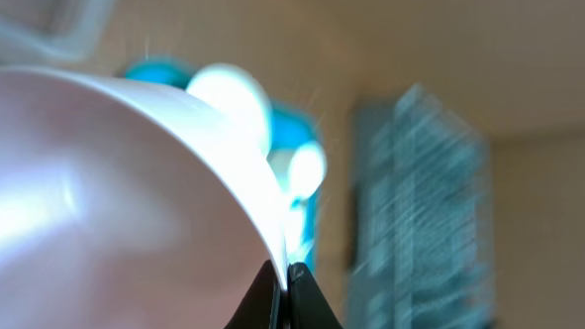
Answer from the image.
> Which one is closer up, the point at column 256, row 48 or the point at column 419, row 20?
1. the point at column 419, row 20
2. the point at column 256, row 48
2
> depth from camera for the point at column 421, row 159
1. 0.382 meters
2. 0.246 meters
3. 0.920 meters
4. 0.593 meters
4
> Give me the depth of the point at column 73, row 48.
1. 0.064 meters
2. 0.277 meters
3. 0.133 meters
2
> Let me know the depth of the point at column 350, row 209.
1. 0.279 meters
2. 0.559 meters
2
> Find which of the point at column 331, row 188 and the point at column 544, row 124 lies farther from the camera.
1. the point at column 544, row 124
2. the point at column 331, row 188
1
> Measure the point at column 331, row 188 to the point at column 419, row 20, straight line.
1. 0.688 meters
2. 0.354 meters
2
